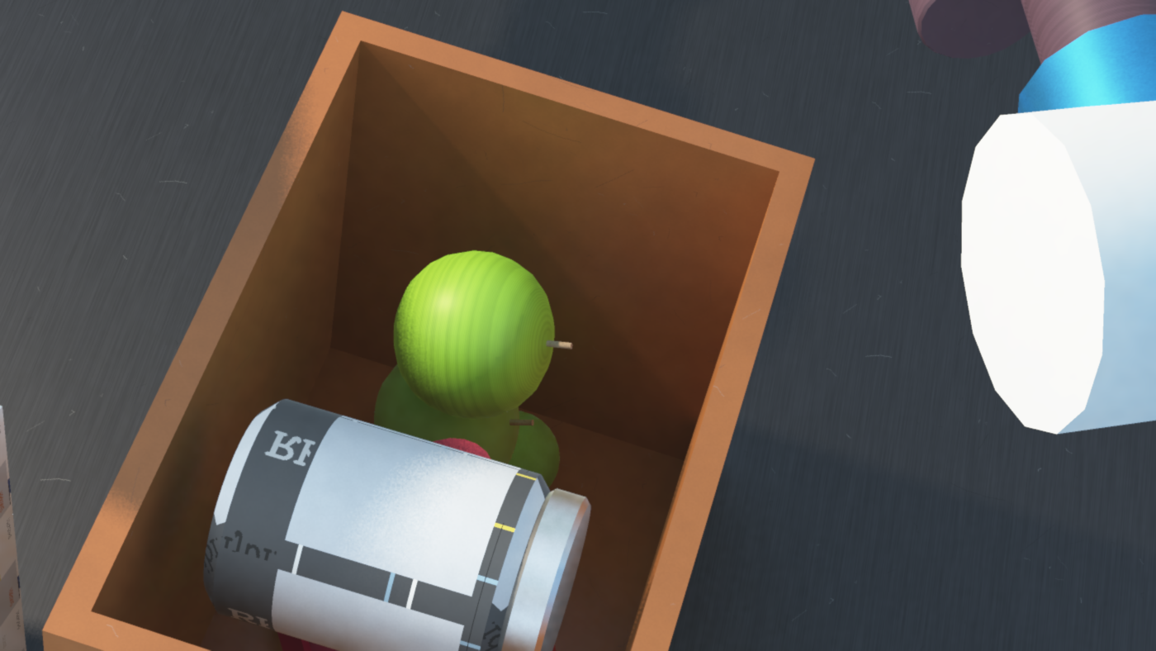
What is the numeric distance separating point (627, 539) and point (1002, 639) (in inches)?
7.02

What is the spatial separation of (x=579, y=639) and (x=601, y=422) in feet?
0.363

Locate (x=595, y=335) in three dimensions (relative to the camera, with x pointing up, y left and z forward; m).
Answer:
(-0.004, -0.008, 1.076)

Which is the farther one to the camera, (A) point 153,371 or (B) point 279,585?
(A) point 153,371

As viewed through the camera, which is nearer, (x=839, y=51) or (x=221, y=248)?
(x=221, y=248)

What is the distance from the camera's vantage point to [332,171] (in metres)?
0.997

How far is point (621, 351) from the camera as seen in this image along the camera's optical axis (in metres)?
1.080

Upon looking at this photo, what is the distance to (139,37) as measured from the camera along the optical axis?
124.0 cm

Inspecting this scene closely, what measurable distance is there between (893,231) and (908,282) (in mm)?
33

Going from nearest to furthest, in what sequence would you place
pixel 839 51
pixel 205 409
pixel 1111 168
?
pixel 1111 168
pixel 205 409
pixel 839 51

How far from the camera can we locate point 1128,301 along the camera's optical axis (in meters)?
0.731

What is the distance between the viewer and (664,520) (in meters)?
1.112

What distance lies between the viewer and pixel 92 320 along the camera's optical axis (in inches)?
44.71

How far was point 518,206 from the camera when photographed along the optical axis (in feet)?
3.348

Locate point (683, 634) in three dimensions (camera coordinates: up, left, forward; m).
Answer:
(-0.139, -0.047, 1.082)

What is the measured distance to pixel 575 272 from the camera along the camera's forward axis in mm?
1045

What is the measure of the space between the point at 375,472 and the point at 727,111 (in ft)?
1.585
